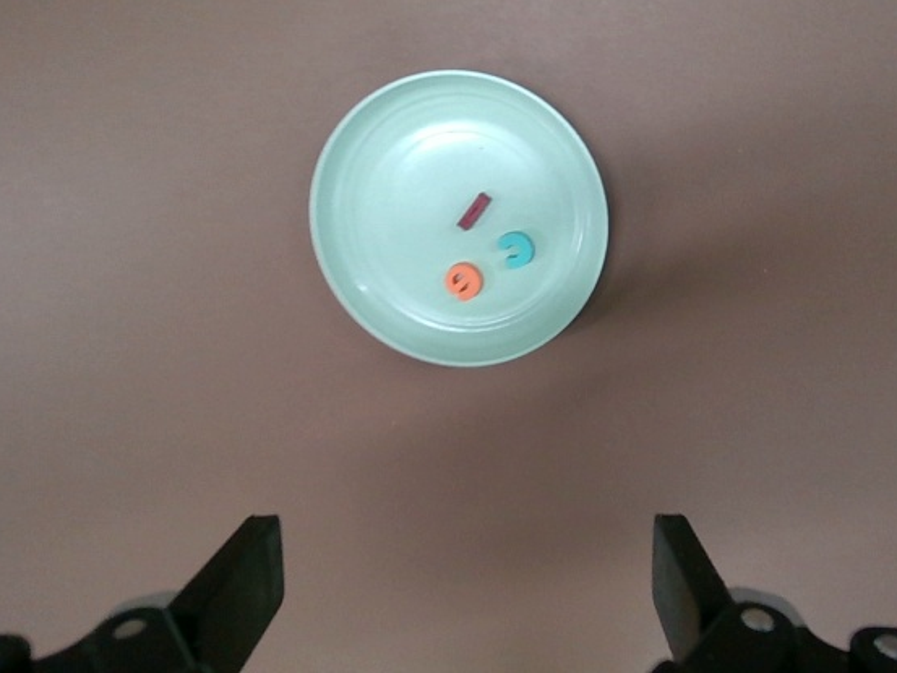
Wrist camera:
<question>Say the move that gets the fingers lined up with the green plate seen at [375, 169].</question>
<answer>8.0 cm to the left, 12.1 cm up.</answer>
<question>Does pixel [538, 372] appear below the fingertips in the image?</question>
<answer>No.</answer>
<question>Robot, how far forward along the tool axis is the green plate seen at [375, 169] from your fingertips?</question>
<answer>About 26.9 cm.</answer>
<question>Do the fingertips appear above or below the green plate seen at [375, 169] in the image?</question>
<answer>Below.</answer>
